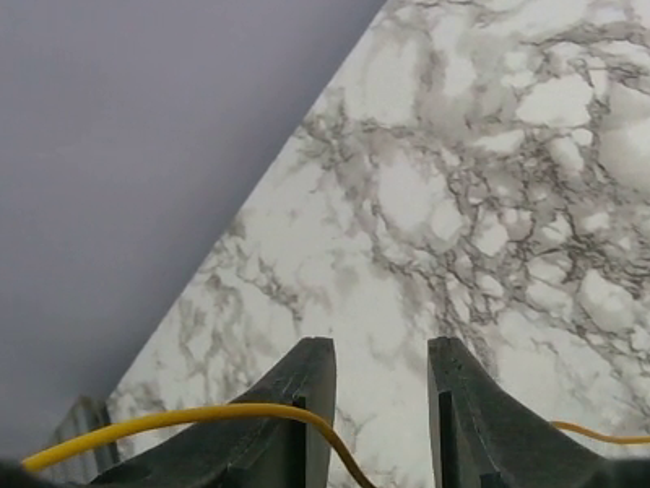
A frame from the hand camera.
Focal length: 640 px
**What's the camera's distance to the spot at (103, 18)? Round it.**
Roughly 57 cm from the viewpoint.

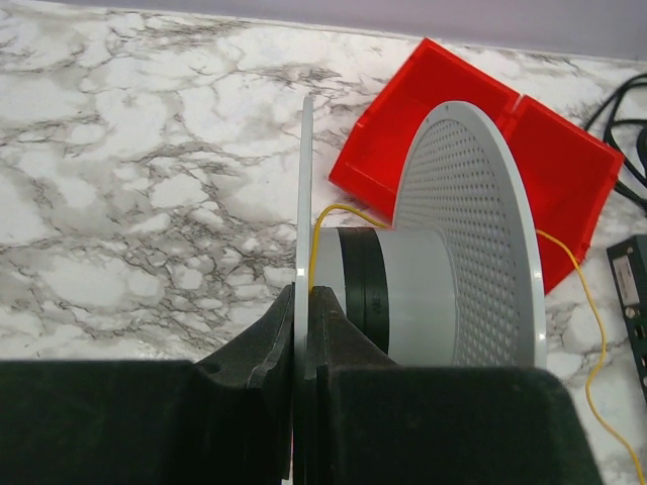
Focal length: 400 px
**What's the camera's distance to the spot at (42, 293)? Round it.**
Roughly 37 cm from the viewpoint.

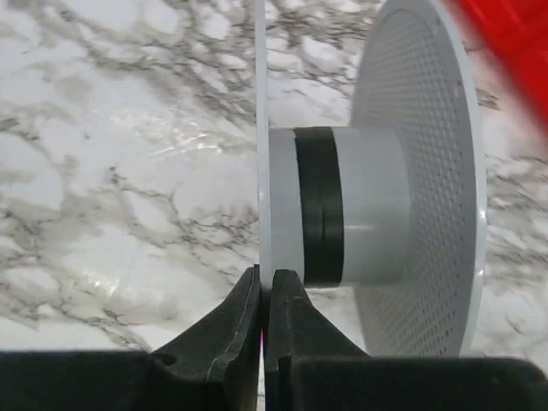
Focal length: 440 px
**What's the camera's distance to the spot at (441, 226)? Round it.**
Roughly 15 cm from the viewpoint.

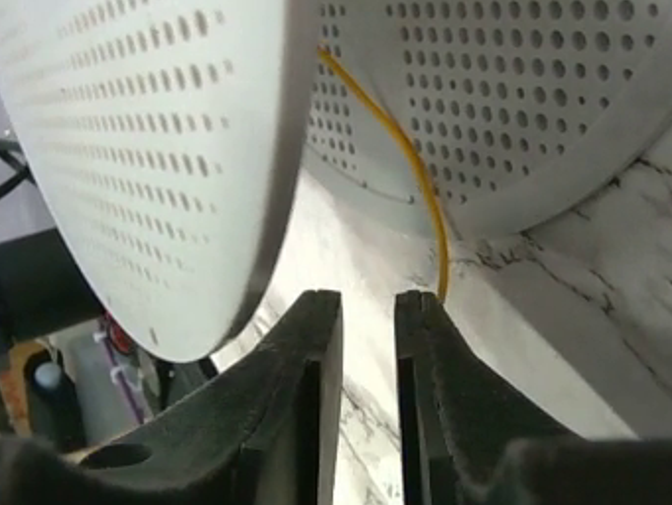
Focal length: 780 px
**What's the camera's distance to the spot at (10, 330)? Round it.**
Roughly 46 cm from the viewpoint.

